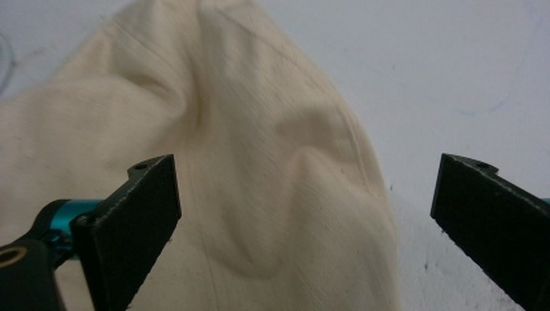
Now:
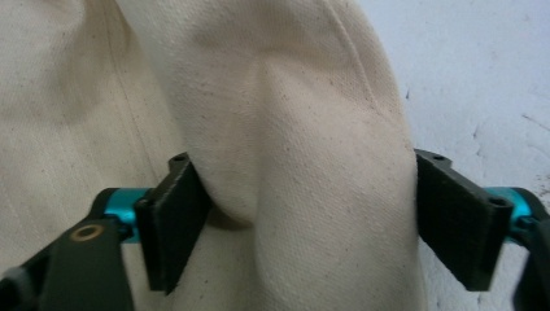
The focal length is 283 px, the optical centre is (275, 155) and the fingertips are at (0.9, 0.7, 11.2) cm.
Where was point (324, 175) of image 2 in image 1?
[343, 226]
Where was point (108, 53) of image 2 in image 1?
[185, 134]
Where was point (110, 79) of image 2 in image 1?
[181, 152]
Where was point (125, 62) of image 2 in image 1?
[192, 142]
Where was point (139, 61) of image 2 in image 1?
[201, 142]
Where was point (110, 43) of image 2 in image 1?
[188, 128]
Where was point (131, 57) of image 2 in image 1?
[197, 139]
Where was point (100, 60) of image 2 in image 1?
[179, 138]
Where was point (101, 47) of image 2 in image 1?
[183, 129]
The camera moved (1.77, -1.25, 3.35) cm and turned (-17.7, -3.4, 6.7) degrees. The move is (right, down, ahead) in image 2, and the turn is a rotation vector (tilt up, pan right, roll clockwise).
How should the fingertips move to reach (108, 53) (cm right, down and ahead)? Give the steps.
Same point in image 1: (185, 134)
Lens distortion: small
With the camera's turn undone = (185, 134) rotated by (17.7, 3.4, -6.7) degrees = (191, 53)
Parallax in x = 191 − 108 = 83 px
Pixels from centre = 191 − 275 = -84 px
Depth = (focal length × move right − pixels from centre × move ahead) / parallax = (283 × 1.77 − (-84) × 3.35) / 83 = (500.91 − (-281.4)) / 83 = 782.31 / 83 = 9.4 cm
Right of the camera = (x − centre x) × depth / focal length = (108 − 275) × 9.4 / 283 = -5.5 cm
Down from the camera = (y − centre y) × depth / focal length = (53 − 155) × 9.4 / 283 = -3.4 cm
From the fingertips = (right, down, depth) − fingertips = (-5.5, -3.4, 9.4) − (0.9, 0.7, 11.2) = (-6.4, -4.1, -1.8) cm
Would the fingertips close on that exact spot? no
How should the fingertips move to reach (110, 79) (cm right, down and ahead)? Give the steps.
Same point in image 1: (181, 152)
Lens distortion: small
With the camera's turn undone = (181, 152) rotated by (17.7, 3.4, -6.7) degrees = (191, 73)
Parallax in x = 191 − 110 = 81 px
Pixels from centre = 191 − 275 = -84 px
Depth = (focal length × move right − pixels from centre × move ahead) / parallax = (283 × 1.77 − (-84) × 3.35) / 81 = (500.91 − (-281.4)) / 81 = 782.31 / 81 = 9.7 cm
Right of the camera = (x − centre x) × depth / focal length = (110 − 275) × 9.7 / 283 = -5.7 cm
Down from the camera = (y − centre y) × depth / focal length = (79 − 155) × 9.7 / 283 = -2.6 cm
From the fingertips = (right, down, depth) − fingertips = (-5.7, -2.6, 9.7) − (0.9, 0.7, 11.2) = (-6.6, -3.3, -1.5) cm
Would the fingertips close on that exact spot? no
